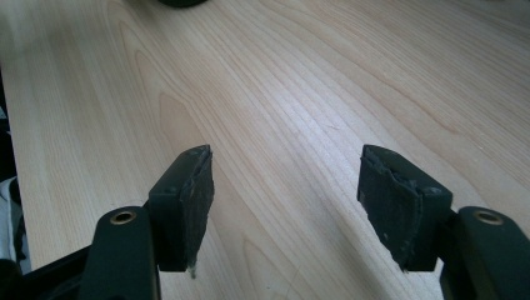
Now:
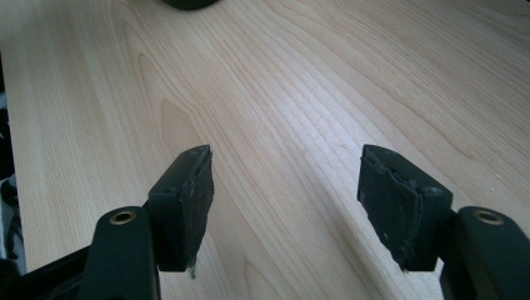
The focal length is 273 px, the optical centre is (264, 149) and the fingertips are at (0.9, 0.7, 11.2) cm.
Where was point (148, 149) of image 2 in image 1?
[146, 139]
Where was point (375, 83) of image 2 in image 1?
[363, 67]
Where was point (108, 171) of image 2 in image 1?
[108, 162]
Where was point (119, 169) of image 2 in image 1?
[119, 159]
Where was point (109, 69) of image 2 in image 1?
[106, 66]
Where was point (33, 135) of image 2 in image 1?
[33, 132]
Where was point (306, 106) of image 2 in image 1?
[298, 92]
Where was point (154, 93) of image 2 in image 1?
[151, 86]
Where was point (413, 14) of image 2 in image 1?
[396, 3]
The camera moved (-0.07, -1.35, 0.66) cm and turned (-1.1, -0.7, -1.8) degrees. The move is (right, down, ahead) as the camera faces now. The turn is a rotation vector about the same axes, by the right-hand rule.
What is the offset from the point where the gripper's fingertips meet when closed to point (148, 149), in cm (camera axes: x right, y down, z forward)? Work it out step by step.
Match in image 1: (146, 139)
Lens distortion: small
With the camera's turn undone = (146, 139) rotated by (1.1, 0.7, 1.8) degrees = (150, 130)
Parallax in y = 130 - 149 = -19 px
Pixels from centre = 130 - 149 = -19 px
Depth = (focal length * move down - pixels from centre * move ahead) / parallax = (273 * (-1.35) - (-19) * 0.66) / (-19) = (-368.55 - (-12.54)) / (-19) = -356.01 / (-19) = 18.7 cm
Right of the camera = (x - centre x) * depth / focal length = (148 - 264) * 18.7 / 273 = -7.9 cm
Down from the camera = (y - centre y) * depth / focal length = (149 - 149) * 18.7 / 273 = 0.0 cm
From the fingertips = (right, down, depth) - fingertips = (-7.9, 0.0, 18.7) - (0.9, 0.7, 11.2) = (-8.8, -0.7, 7.5) cm
Would the fingertips close on that exact spot? no
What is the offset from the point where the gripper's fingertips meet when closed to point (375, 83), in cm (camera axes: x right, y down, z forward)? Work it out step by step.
Match in image 1: (363, 67)
Lens distortion: small
With the camera's turn undone = (363, 67) rotated by (1.1, 0.7, 1.8) degrees = (370, 64)
Parallax in y = 64 - 83 = -19 px
Pixels from centre = 64 - 149 = -85 px
Depth = (focal length * move down - pixels from centre * move ahead) / parallax = (273 * (-1.35) - (-85) * 0.66) / (-19) = (-368.55 - (-56.1)) / (-19) = -312.45 / (-19) = 16.4 cm
Right of the camera = (x - centre x) * depth / focal length = (375 - 264) * 16.4 / 273 = 6.7 cm
Down from the camera = (y - centre y) * depth / focal length = (83 - 149) * 16.4 / 273 = -4.0 cm
From the fingertips = (right, down, depth) - fingertips = (6.7, -4.0, 16.4) - (0.9, 0.7, 11.2) = (5.8, -4.7, 5.2) cm
Would the fingertips close on that exact spot? no
